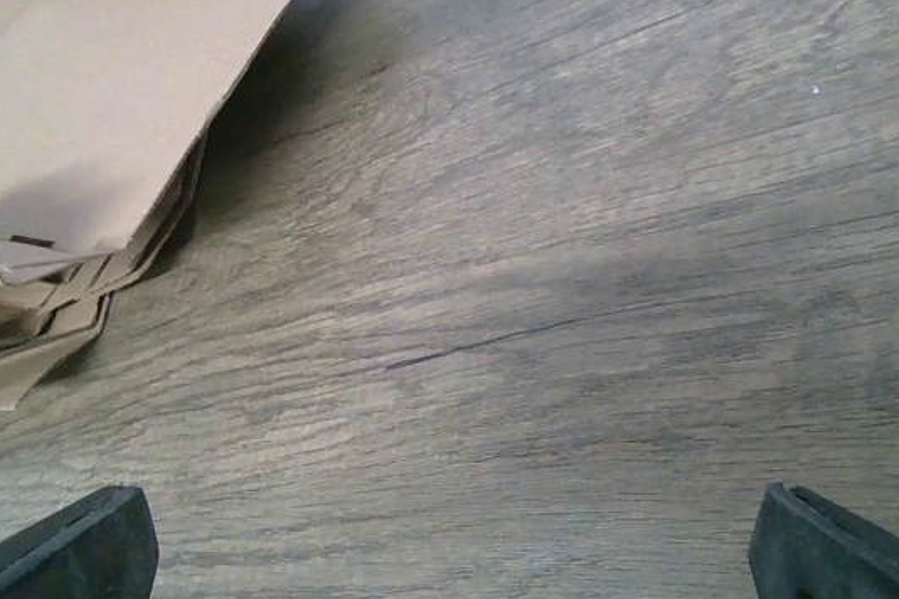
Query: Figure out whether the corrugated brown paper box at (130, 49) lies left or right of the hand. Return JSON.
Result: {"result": "left"}
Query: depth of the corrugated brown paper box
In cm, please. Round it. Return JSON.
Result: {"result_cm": 38}
